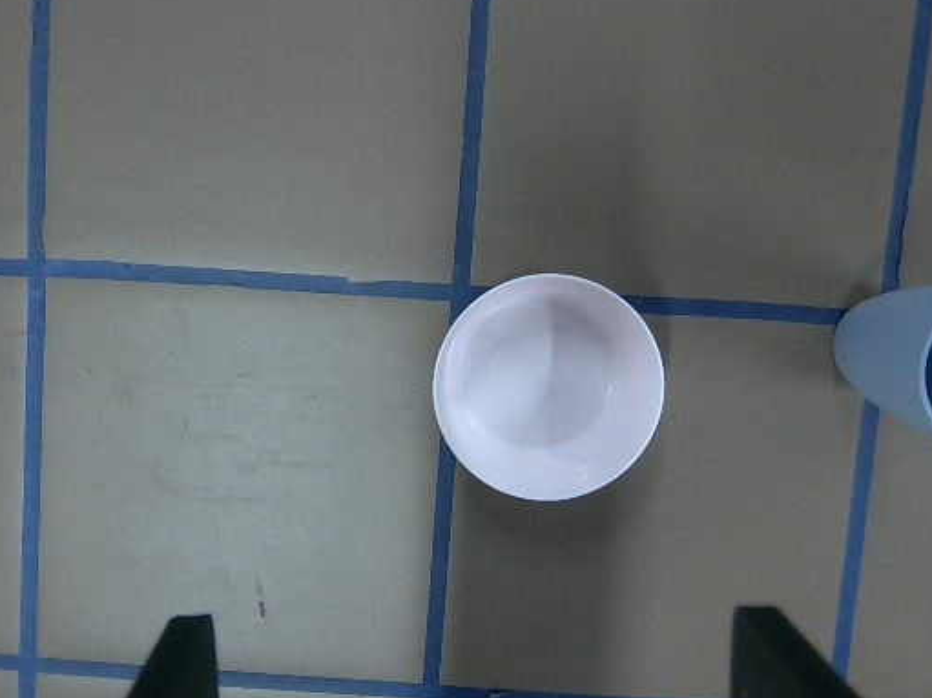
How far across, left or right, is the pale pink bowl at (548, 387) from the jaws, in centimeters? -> Right 7.0cm
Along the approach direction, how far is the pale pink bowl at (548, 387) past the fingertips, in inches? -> 12.6in
